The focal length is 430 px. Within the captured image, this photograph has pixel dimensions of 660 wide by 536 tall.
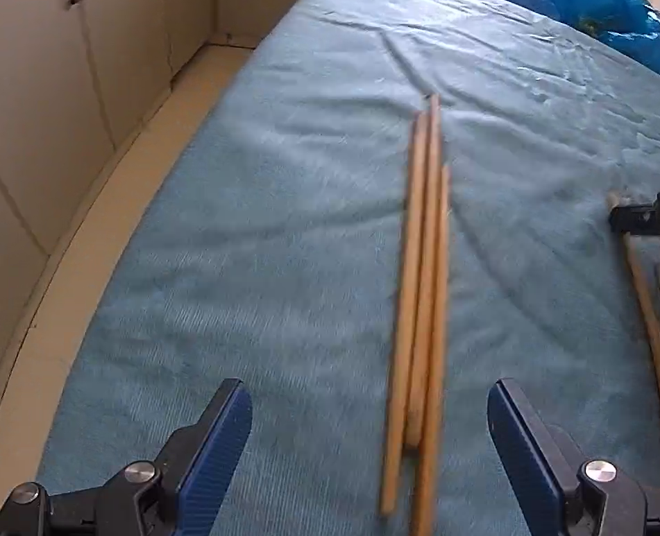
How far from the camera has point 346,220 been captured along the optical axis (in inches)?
8.56

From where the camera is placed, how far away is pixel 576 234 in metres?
0.24

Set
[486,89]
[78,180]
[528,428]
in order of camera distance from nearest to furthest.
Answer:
[528,428]
[486,89]
[78,180]

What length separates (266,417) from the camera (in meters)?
0.16

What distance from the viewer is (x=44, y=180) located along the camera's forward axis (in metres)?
0.83

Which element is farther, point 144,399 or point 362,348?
point 362,348

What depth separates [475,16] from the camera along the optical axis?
409 mm

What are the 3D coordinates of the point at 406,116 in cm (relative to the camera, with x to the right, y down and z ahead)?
(5.0, -10.3, 27.3)

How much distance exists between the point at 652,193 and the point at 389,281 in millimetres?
265

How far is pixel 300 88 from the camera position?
0.904 ft

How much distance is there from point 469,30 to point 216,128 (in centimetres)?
30.0

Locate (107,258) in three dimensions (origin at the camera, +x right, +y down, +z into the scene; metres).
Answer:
(-0.583, -0.027, 1.010)

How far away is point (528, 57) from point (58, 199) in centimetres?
104.8

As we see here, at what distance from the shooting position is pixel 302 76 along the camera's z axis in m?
0.28

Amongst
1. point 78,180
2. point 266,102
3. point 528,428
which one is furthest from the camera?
point 78,180

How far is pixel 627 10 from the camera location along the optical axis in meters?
0.59

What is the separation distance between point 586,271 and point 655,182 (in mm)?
170

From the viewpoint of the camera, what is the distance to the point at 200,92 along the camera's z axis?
1.40 metres

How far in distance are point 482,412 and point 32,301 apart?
108.3 cm

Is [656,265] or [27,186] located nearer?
[656,265]

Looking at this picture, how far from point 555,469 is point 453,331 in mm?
123

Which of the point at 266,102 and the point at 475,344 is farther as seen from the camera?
the point at 266,102

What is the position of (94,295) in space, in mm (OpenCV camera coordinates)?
(-593, 66, 950)
